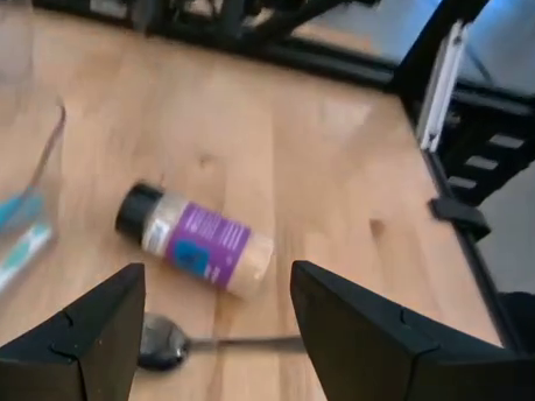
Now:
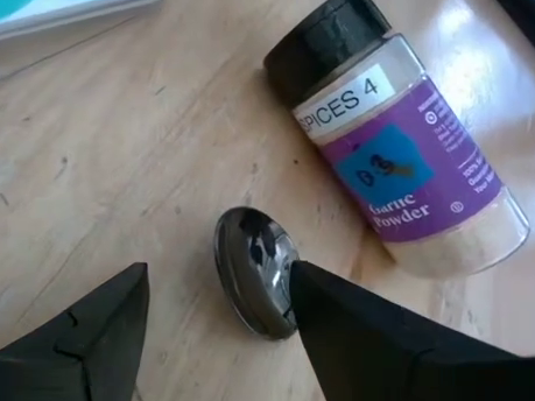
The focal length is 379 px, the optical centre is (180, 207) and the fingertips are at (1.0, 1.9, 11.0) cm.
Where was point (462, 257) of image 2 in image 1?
[254, 276]
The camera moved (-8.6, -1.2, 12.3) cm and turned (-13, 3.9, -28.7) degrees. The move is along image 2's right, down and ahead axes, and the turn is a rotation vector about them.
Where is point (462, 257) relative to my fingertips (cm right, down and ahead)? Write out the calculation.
Same point in image 1: (254, 276)
Lens distortion: small
Corrected for the turn = (254, 276) rotated by (13, -3.9, 28.7) degrees = (207, 212)
Parallax in x = 207 - 462 = -255 px
Pixels from centre = 207 - 180 = 27 px
Depth = (focal length * move right - pixels from centre * move ahead) / parallax = (379 * (-8.6) - 27 * 12.3) / (-255) = (-3259.4 - 332.1) / (-255) = -3591.5 / (-255) = 14.1 cm
Right of the camera = (x - centre x) * depth / focal length = (462 - 180) * 14.1 / 379 = 10.5 cm
Down from the camera = (y - centre y) * depth / focal length = (257 - 207) * 14.1 / 379 = 1.9 cm
From the fingertips = (right, down, depth) - fingertips = (10.5, 1.9, 14.1) - (1.0, 1.9, 11.0) = (9.5, 0.0, 3.1) cm
Between the fingers? no
